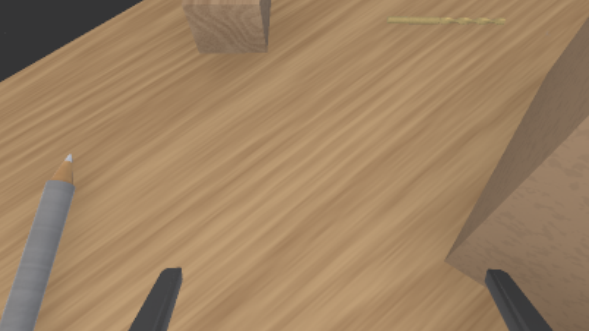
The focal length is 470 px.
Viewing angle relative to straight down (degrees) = 24
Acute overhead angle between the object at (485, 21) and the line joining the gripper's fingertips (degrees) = 3
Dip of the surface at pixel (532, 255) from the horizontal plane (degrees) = 90
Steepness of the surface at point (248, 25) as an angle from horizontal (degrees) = 90
